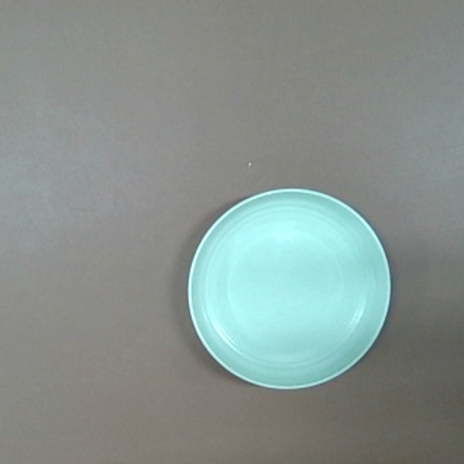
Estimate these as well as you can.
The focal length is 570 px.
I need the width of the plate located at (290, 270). Roughly 18.4 cm.
